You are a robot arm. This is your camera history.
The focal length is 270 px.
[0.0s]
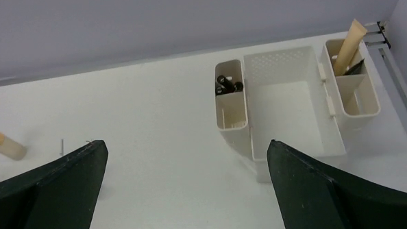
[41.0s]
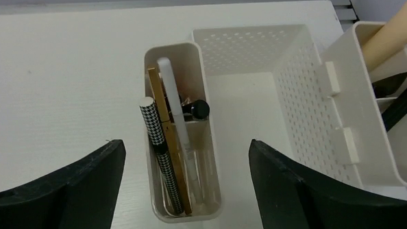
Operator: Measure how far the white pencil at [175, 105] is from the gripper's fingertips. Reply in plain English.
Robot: About 3.0 cm.
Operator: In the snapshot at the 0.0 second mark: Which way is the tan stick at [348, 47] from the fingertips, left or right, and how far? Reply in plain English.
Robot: Roughly 22.8 cm to the right for the tan stick at [348, 47].
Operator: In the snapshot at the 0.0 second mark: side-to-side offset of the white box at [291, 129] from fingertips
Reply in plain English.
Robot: Roughly 18.7 cm to the right.
